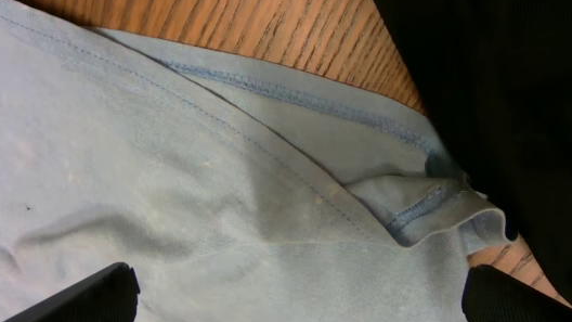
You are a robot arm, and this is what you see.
* **gripper lateral delta to the black garment located at (x=521, y=34) (inches):** right 3
* **the grey cloth located at (x=186, y=161) offset from gripper (L/R) (inches):** left 2
* **axial distance tip to the grey cloth located at (x=186, y=161) (inches):** 3
